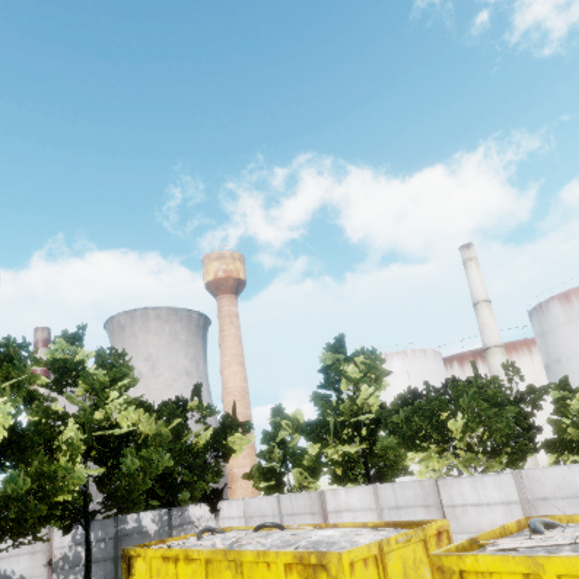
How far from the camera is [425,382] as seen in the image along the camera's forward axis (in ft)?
75.4

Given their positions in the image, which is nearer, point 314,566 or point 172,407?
point 314,566

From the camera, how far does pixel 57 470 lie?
13.5 metres

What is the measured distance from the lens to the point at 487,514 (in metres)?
14.9

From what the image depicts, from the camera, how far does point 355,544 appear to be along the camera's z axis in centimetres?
1204

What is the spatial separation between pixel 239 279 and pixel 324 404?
57.9 meters

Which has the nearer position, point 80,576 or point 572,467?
point 572,467

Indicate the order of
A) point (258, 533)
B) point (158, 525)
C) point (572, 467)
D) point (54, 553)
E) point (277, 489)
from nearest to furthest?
point (572, 467) < point (258, 533) < point (54, 553) < point (158, 525) < point (277, 489)

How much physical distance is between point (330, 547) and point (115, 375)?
39.4 feet

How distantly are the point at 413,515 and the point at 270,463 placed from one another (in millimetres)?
12871

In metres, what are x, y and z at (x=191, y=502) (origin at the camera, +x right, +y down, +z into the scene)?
(-5.59, 12.33, 25.71)

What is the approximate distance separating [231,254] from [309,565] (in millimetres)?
71485

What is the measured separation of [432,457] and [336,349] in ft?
24.2

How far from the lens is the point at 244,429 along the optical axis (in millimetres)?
27787

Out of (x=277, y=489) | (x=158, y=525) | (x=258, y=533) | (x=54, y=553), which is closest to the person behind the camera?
(x=258, y=533)

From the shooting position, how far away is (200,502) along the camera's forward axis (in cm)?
2529

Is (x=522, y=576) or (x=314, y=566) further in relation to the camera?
(x=314, y=566)

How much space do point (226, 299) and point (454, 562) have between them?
236 ft

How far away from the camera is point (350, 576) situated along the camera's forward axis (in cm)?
1023

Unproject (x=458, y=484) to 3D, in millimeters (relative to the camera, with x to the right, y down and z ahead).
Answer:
(5916, 6916, 15729)

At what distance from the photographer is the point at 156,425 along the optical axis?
24.1 meters

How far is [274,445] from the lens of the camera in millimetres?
27829

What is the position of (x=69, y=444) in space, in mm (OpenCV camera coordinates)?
(-6869, 4907, 14181)
